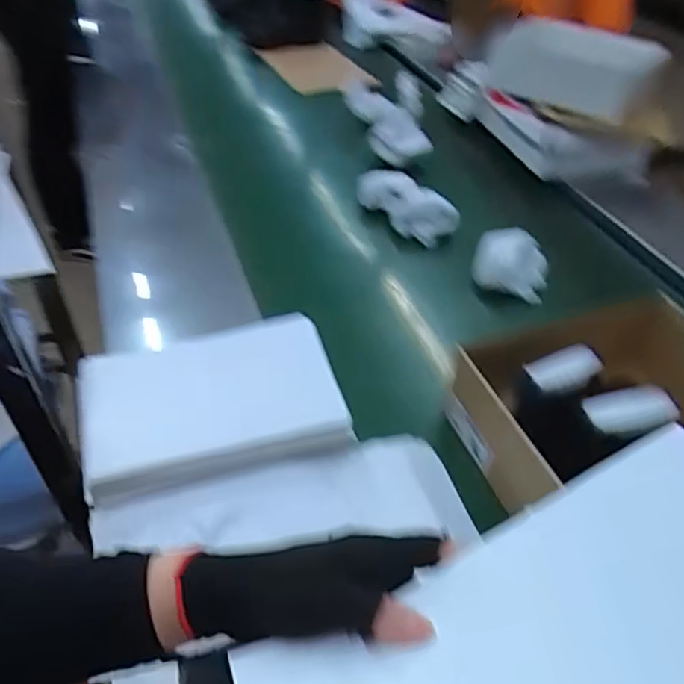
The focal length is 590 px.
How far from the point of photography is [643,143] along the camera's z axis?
4.301 feet

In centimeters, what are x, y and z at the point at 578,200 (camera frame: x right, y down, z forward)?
(51.6, -30.8, 129.0)

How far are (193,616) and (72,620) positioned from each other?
0.067 meters

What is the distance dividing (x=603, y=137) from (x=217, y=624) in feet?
4.376

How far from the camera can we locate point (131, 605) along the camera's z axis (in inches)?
13.34

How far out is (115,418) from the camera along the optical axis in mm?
771

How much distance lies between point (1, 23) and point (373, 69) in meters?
1.365

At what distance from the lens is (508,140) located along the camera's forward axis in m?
1.351

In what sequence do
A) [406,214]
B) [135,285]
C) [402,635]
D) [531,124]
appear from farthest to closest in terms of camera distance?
[135,285], [531,124], [406,214], [402,635]

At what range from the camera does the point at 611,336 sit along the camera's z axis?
0.848 metres

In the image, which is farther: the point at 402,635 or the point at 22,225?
the point at 22,225

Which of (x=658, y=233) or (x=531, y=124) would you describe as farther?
(x=658, y=233)

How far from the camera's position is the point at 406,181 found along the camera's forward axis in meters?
1.201

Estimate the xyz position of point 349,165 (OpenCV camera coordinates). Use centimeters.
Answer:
(1.8, -43.9, 148.5)

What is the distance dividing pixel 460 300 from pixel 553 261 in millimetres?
244

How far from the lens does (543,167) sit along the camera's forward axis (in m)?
1.308

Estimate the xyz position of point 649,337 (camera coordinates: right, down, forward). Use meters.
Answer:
(0.438, -0.006, 0.834)

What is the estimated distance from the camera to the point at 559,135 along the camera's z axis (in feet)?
4.355

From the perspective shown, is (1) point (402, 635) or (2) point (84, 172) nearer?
(1) point (402, 635)

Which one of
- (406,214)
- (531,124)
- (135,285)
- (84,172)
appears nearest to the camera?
(406,214)

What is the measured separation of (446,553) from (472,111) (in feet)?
4.458

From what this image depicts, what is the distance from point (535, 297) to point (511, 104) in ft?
1.863

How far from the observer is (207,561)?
33.9cm
